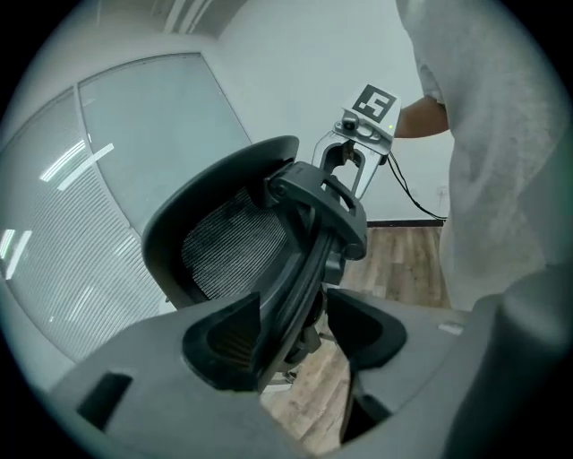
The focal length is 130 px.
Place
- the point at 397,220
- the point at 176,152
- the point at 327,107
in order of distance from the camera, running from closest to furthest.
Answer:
the point at 176,152
the point at 327,107
the point at 397,220

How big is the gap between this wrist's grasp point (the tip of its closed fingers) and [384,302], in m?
0.070

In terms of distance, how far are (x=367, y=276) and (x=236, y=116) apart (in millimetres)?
1877

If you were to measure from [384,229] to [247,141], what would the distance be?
1.697 metres

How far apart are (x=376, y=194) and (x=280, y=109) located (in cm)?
120.9

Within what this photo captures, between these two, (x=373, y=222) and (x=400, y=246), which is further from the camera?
(x=373, y=222)

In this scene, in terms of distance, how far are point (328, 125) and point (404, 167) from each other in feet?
2.423

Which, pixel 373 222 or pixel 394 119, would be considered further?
pixel 373 222

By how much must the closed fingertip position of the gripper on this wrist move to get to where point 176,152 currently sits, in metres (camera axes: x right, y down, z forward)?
(-0.767, -0.562, 0.581)

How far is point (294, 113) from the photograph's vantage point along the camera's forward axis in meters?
0.984

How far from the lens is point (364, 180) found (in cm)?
20.0

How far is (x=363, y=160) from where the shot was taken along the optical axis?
20.3 centimetres

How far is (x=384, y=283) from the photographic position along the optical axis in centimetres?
91.9

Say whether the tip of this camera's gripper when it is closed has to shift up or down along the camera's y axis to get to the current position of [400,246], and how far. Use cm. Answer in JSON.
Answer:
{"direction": "down", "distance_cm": 12.4}

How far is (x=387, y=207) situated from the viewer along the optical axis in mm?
1232

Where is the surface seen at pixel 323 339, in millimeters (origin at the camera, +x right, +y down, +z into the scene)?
(245, 789, 780)

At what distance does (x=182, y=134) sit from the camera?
2.283ft

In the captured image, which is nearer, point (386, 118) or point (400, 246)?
point (386, 118)

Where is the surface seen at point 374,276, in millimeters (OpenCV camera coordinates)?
(735, 419, 1010)

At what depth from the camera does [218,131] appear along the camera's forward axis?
35.32 inches

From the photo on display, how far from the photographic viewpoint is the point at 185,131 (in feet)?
2.328

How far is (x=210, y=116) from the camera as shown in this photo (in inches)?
32.58

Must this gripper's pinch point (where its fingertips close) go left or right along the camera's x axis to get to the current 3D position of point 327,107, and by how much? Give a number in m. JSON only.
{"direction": "right", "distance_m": 0.305}

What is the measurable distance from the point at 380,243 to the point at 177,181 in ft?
5.964

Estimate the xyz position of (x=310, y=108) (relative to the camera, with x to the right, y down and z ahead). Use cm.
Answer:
(18.0, -100.5, 91.9)

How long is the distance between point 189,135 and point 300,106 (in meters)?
0.922

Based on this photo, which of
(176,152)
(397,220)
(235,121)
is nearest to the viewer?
(176,152)
